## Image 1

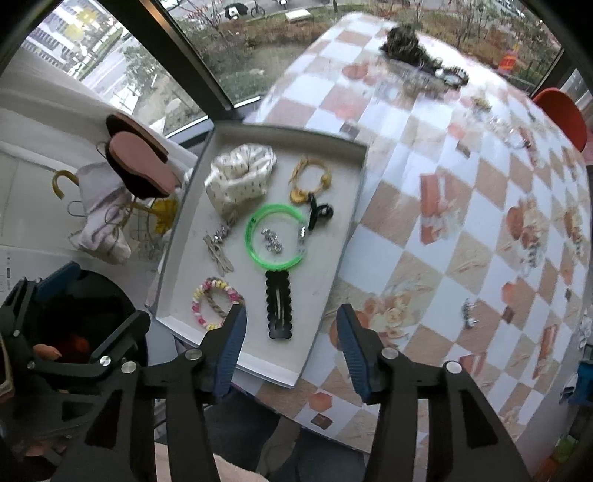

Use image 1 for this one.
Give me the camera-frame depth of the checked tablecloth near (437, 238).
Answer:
The camera sees the checked tablecloth near (437, 238) at a depth of 0.239 m.
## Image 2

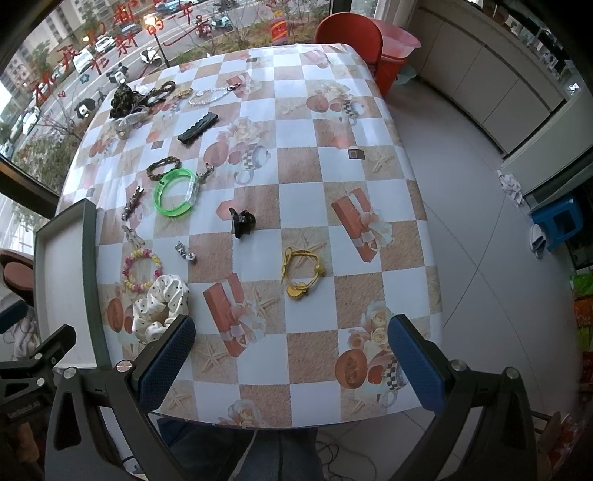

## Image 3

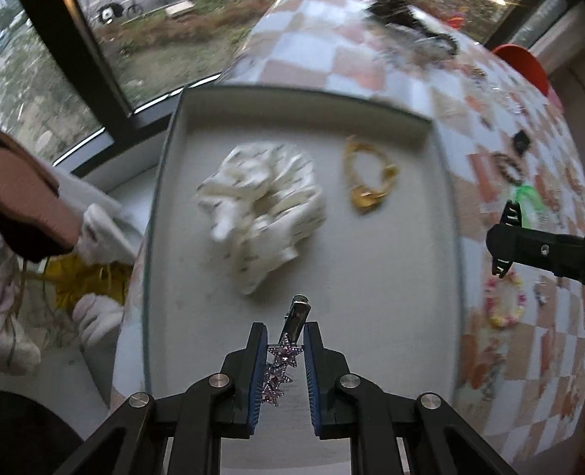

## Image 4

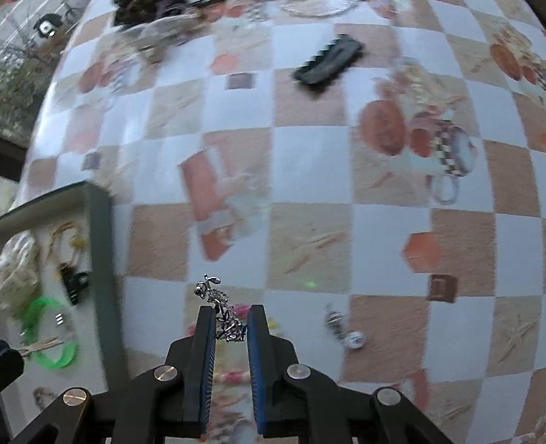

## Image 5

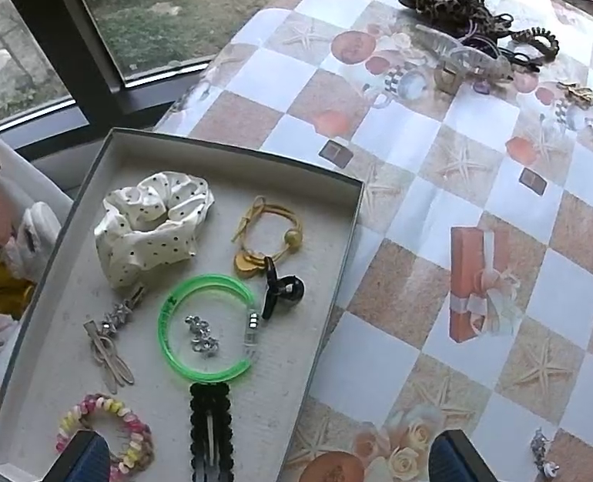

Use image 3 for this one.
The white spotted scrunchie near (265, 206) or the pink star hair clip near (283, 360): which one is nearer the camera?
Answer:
Out of the white spotted scrunchie near (265, 206) and the pink star hair clip near (283, 360), closest to the camera is the pink star hair clip.
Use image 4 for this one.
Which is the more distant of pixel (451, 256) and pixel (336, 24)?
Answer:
Between pixel (336, 24) and pixel (451, 256), the one that lies farther from the camera is pixel (336, 24).
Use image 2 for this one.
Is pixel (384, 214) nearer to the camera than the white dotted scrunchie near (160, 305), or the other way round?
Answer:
Comparing how far the white dotted scrunchie near (160, 305) and pixel (384, 214) are from the camera, the nearer is the white dotted scrunchie near (160, 305).
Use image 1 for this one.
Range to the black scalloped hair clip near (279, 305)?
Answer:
The photo places the black scalloped hair clip near (279, 305) at a depth of 0.261 m.
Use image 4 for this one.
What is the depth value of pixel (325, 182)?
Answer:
The distance between the lens and pixel (325, 182) is 0.227 m.
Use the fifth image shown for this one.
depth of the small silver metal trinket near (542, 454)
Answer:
The distance between the lens and the small silver metal trinket near (542, 454) is 0.292 m.
